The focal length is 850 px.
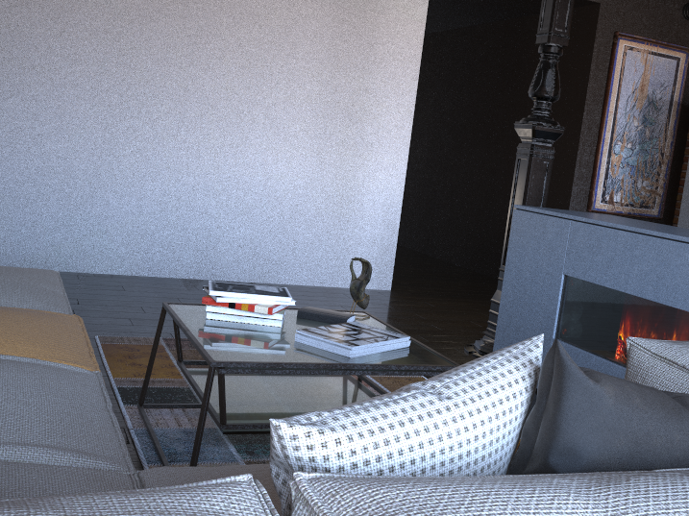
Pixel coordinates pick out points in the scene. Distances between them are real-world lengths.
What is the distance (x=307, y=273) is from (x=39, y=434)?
4561mm

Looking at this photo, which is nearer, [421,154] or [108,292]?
[108,292]

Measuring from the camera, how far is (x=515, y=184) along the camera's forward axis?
4567 mm

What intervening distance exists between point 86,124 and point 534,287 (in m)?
3.09

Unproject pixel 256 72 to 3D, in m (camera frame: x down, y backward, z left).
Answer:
(-1.26, -5.81, 0.60)

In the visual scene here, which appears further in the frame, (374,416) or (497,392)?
(497,392)

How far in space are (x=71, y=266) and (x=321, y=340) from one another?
11.4 feet

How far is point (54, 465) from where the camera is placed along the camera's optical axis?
1.53 metres

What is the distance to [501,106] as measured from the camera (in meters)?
8.00

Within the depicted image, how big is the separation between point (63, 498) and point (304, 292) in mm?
5097

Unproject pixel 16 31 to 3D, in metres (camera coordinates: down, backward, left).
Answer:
(-1.37, -5.26, 1.98)

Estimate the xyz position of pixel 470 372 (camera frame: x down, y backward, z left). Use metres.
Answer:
(0.16, -1.16, -0.17)

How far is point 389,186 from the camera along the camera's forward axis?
630 cm

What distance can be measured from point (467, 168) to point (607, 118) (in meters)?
1.92

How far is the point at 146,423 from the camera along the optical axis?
282 cm

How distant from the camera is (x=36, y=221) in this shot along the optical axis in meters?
5.47

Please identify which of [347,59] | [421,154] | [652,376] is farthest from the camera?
[421,154]

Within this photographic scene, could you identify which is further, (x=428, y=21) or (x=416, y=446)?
(x=428, y=21)

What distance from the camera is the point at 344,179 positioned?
6.16 m

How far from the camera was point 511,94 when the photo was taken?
784 centimetres

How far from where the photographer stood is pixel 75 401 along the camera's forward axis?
74.3 inches

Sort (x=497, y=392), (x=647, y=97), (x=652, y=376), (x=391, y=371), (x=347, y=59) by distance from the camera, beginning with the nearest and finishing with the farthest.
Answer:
(x=497, y=392), (x=652, y=376), (x=391, y=371), (x=347, y=59), (x=647, y=97)

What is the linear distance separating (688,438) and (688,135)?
6660 millimetres
